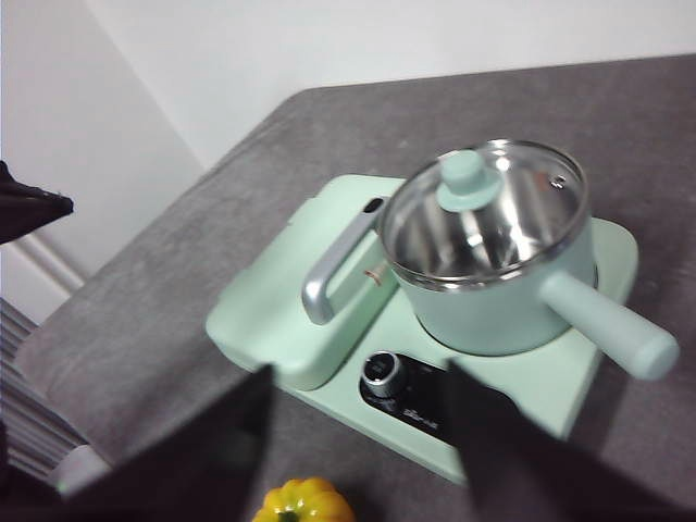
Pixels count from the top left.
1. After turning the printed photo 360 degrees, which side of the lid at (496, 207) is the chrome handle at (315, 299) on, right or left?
left
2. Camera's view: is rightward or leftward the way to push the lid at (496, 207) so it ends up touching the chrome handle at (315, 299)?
leftward
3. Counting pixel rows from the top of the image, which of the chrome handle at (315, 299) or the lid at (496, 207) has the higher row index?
the chrome handle
